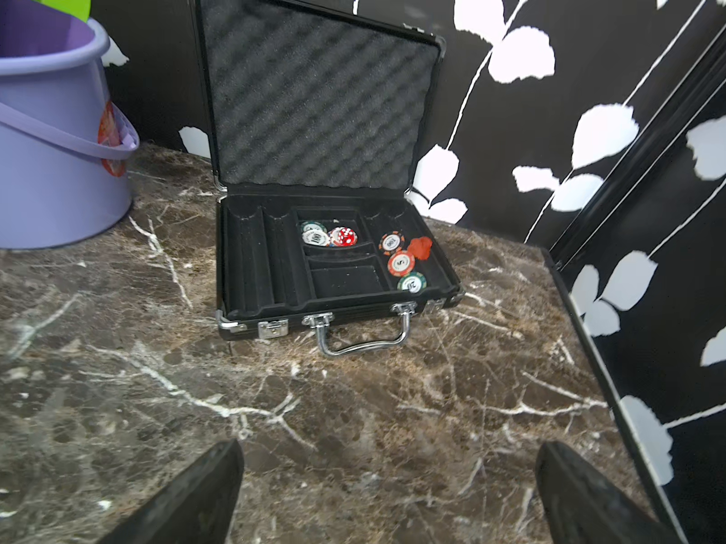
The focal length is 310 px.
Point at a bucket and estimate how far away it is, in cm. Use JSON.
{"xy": [46, 142], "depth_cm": 27.1}
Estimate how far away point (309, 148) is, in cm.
43.7
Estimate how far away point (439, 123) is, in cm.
49.6
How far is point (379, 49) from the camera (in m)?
0.395
